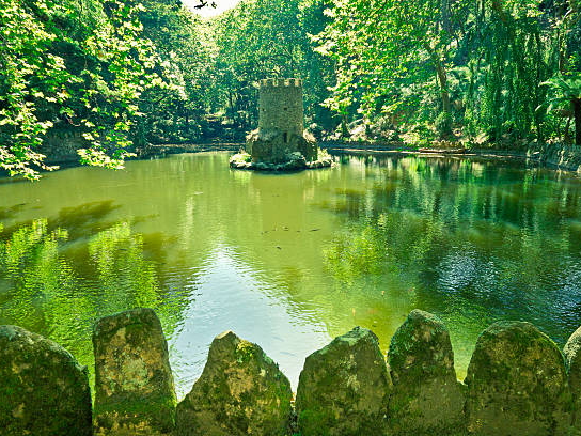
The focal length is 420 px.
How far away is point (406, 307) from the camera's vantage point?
7.47 meters

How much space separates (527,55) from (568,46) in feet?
53.2

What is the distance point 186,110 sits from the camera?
61.6 metres

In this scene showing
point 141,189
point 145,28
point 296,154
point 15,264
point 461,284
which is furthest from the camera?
point 145,28

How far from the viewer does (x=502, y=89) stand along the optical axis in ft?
78.8

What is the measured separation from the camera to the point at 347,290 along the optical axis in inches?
329

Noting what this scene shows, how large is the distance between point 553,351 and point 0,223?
653 inches

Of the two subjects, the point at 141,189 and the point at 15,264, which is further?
the point at 141,189

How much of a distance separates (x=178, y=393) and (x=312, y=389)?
120 inches

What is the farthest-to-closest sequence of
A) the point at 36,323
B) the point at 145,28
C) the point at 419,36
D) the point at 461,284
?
the point at 145,28 > the point at 419,36 > the point at 461,284 > the point at 36,323

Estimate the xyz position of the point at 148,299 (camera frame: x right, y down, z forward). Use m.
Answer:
(-2.73, 1.58, 8.07)

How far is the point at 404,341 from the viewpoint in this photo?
283cm

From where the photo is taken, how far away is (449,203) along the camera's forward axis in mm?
16531

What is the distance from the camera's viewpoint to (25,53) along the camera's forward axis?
25.7 feet

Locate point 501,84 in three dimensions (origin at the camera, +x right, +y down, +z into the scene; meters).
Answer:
(10.92, -6.88, 21.66)

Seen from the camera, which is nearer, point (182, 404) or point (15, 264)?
point (182, 404)

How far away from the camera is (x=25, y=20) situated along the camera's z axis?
26.9 feet

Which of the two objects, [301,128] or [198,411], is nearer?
[198,411]

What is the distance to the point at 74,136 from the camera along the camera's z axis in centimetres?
3794

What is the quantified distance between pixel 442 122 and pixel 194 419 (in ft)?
124

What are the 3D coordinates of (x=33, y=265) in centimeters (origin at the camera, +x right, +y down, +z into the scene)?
(-618, 114, 1007)

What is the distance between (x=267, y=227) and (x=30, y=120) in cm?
748

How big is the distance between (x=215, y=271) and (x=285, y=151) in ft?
85.6
